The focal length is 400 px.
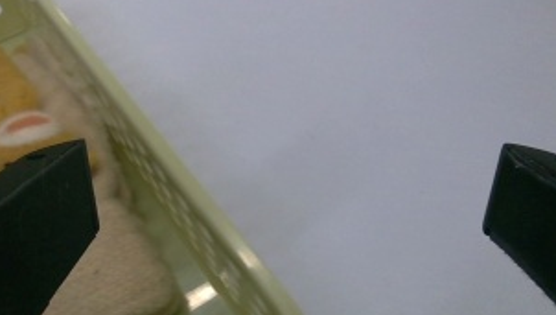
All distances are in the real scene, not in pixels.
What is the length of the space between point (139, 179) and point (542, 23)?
30.7 cm

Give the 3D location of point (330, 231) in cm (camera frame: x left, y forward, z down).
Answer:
(-2.8, 21.3, 3.9)

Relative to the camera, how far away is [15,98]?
19.2 centimetres

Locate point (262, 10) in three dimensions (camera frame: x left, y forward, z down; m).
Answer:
(0.012, 0.295, -0.108)

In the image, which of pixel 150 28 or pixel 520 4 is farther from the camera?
pixel 520 4

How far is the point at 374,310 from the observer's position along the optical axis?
194mm

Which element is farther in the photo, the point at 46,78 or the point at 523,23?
the point at 523,23

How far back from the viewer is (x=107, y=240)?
16.2cm

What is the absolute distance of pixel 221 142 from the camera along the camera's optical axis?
0.772 ft

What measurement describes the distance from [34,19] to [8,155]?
118mm

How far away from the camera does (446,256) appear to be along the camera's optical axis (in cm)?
21.0

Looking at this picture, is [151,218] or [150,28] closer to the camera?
[151,218]

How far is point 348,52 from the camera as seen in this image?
278 millimetres

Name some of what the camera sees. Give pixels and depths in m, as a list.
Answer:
- cream knitted glove (115,271): 0.156 m

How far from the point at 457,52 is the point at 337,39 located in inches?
3.29

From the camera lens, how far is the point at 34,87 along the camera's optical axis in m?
0.21

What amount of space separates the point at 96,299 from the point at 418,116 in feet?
0.67

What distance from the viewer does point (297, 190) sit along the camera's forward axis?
22.3 cm
